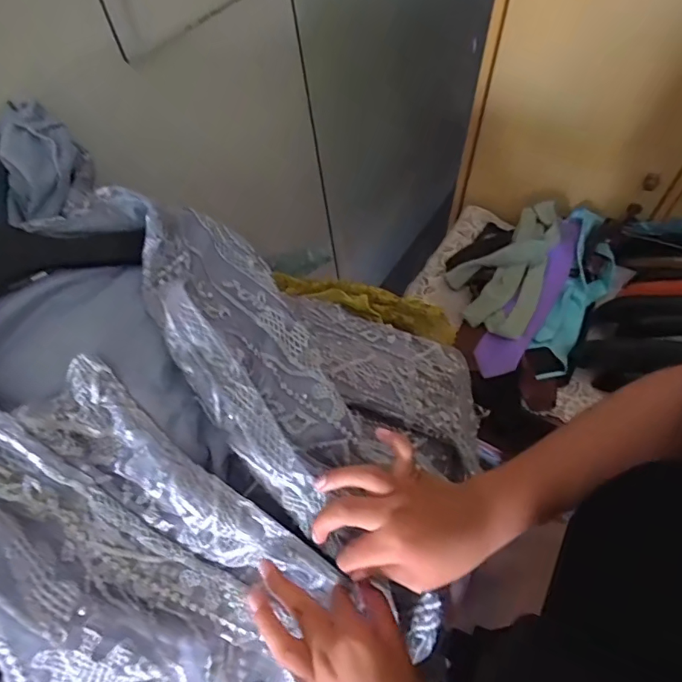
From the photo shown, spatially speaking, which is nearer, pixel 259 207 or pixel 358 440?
pixel 358 440

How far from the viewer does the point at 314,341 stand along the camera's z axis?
52.4 centimetres

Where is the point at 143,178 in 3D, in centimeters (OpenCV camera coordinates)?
(-37.8, -31.0, 90.8)

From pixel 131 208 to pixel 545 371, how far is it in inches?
24.15

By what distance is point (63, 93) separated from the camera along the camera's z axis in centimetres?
77.4

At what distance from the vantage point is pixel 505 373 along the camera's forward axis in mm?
727

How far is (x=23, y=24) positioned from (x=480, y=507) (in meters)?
0.888

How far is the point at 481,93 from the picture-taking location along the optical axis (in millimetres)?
890

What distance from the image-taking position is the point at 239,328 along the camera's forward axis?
0.463m

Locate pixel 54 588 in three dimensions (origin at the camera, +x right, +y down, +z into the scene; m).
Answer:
(-0.194, 0.167, 0.321)

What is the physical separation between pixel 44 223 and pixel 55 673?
13.45 inches

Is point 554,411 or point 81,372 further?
point 554,411

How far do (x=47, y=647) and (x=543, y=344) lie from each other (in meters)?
0.709

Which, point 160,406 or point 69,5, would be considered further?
point 69,5

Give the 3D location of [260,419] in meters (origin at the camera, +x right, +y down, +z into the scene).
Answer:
(-0.066, 0.064, 0.386)

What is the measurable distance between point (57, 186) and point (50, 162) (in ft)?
0.067

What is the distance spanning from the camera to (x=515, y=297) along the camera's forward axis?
0.795 metres

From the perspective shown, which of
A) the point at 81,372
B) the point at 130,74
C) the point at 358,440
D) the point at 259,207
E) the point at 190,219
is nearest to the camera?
the point at 81,372

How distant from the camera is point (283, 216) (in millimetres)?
964

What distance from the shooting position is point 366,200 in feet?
4.196

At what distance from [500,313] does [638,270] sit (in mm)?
296

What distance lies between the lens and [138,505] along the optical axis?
1.186ft

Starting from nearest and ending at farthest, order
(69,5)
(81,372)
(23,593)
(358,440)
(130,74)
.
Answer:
(23,593) → (81,372) → (358,440) → (69,5) → (130,74)
